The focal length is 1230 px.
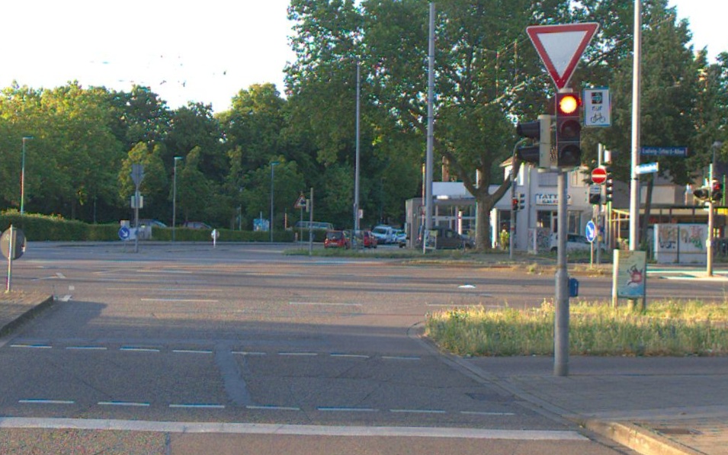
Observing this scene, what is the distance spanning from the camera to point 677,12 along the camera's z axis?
6212 centimetres

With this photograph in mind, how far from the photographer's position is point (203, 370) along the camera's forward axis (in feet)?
45.4

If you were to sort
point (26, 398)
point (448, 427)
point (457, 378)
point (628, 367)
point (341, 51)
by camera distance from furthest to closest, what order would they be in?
point (341, 51) > point (628, 367) > point (457, 378) > point (26, 398) > point (448, 427)

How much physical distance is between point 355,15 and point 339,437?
5994 cm

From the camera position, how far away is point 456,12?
63.4 meters

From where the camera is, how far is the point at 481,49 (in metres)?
64.8

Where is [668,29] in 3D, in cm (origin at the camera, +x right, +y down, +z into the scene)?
(1455, -906, 6096)

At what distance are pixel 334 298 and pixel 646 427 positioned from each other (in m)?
16.8

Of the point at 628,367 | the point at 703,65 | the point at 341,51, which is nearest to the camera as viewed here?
the point at 628,367

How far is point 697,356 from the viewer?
16.8 meters

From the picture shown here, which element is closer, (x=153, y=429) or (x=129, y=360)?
(x=153, y=429)

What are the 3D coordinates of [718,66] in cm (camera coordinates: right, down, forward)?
(1976, -862, 7148)

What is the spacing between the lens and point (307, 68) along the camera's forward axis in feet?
224

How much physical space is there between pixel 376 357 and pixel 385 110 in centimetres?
4940

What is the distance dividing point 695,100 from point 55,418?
2147 inches

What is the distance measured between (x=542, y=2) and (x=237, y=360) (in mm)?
56398

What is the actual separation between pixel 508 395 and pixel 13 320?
796 centimetres

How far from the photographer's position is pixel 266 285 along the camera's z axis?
29639mm

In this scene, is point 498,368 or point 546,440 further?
point 498,368

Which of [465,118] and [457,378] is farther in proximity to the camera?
[465,118]

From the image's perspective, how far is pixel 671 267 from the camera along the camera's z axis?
40.5 m

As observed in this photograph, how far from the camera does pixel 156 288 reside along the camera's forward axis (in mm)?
28010

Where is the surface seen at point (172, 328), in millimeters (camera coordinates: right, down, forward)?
(-2908, 1472, 18518)
